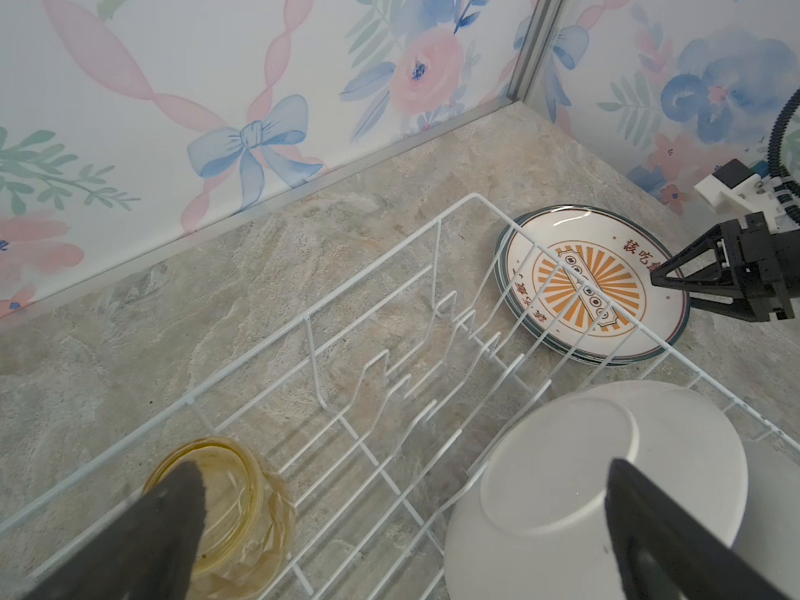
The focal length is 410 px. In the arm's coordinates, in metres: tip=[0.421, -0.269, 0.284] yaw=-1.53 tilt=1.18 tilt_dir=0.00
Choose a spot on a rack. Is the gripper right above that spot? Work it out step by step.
Rack: at (374, 399)
Going straight down, the gripper lands at: (358, 583)
Offset right in the picture ≈ 0.007 m
Offset up in the picture ≈ 0.126 m
Picture right, in the arm's axes = (cos(yaw), sin(yaw)) = (cos(-1.53), sin(-1.53)) = (0.041, -0.999)
Picture up, in the arm's axes = (-sin(yaw), cos(yaw)) = (0.999, 0.041)
Move = offset right × picture right + offset up × picture up = 0.007 × (0.041, -0.999) + 0.126 × (0.999, 0.041) = (0.126, -0.002) m
New position = tip + move = (0.421, -0.269) + (0.126, -0.002) = (0.547, -0.271) m
Distance to move = √(0.126² + (-0.002)²) = 0.126 m
Lined up (within 0.02 m)? 0.126 ≥ 0.02, so no
